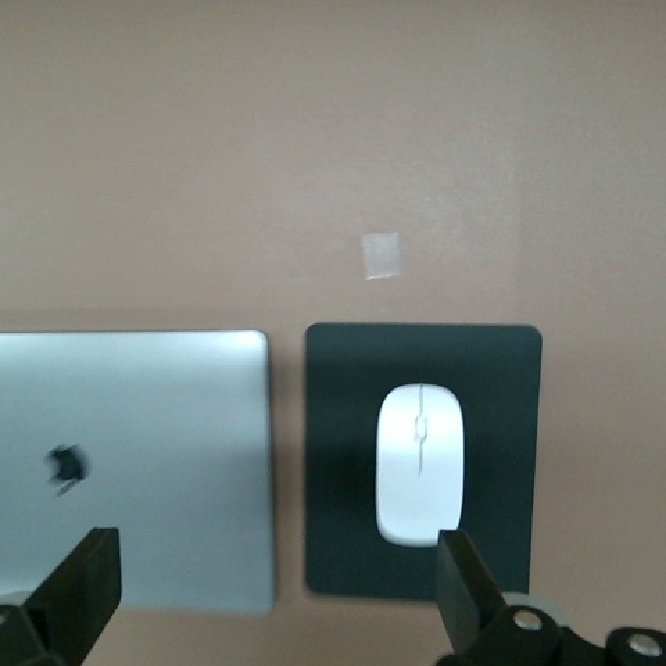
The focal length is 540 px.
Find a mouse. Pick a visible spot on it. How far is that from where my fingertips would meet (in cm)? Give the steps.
Where the fingertips would meet: pixel (280, 542), depth ≈ 16.4 cm
Mouse: pixel (418, 484), depth ≈ 36.7 cm
Ahead = object depth - fingertip depth = 36.7 - 16.4 = 20.3 cm
Right of the fingertips ≈ 8.2 cm
Down from the fingertips ≈ 3.7 cm
Straight-line distance = √(ahead² + right² + down²) = √(20.3² + 8.2² + 3.7²) = 22.2 cm
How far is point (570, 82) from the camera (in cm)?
34.7
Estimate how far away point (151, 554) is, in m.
0.402
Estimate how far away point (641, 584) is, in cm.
37.6
